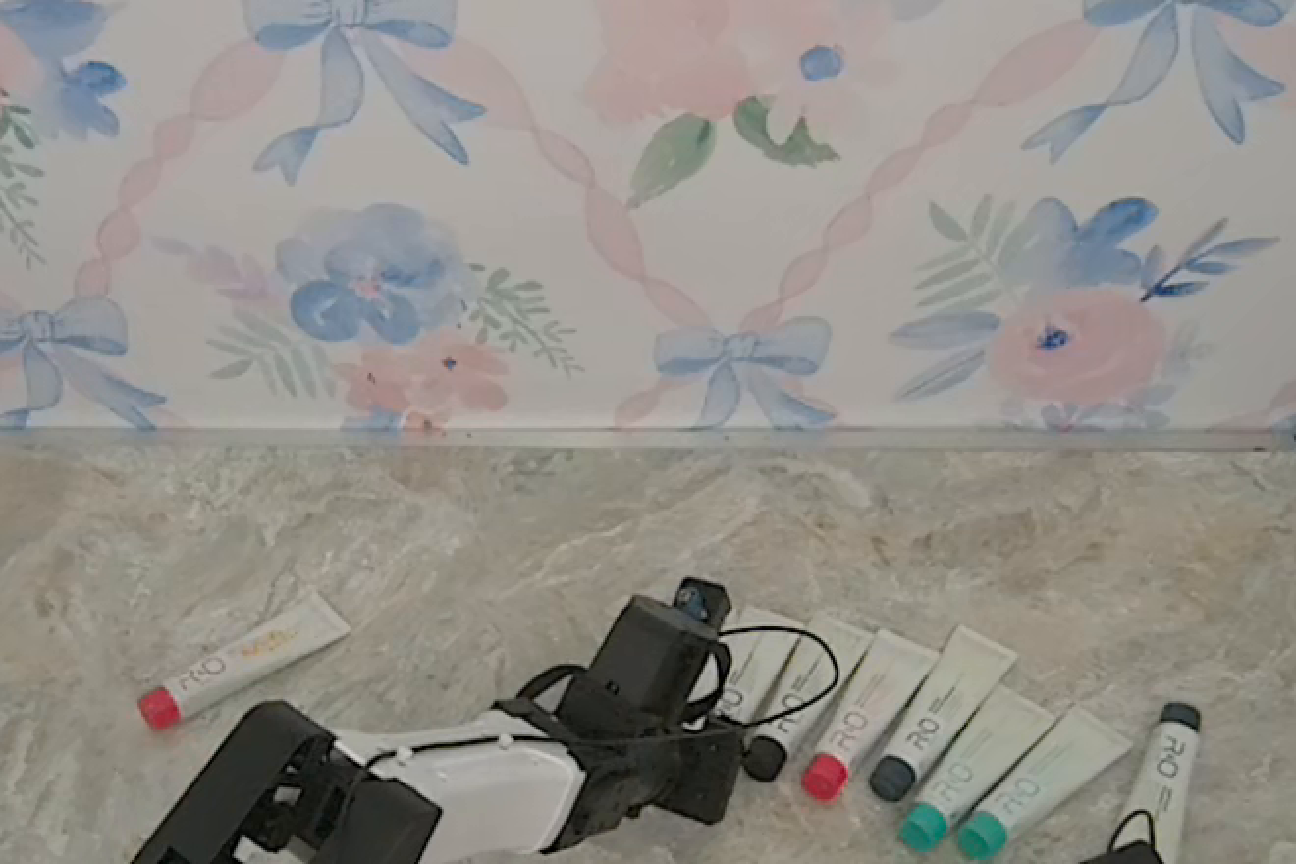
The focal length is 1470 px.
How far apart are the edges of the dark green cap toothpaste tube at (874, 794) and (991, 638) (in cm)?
17.1
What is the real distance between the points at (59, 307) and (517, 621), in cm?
44.4
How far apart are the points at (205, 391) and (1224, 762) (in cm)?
83.9
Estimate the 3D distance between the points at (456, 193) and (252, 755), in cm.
60.4
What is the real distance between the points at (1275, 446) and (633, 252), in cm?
58.8
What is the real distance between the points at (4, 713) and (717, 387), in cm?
62.1
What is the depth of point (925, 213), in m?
1.103
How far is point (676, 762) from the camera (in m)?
0.906
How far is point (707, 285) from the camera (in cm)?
114.6
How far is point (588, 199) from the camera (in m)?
1.090
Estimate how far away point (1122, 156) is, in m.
1.061
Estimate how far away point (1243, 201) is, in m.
1.087
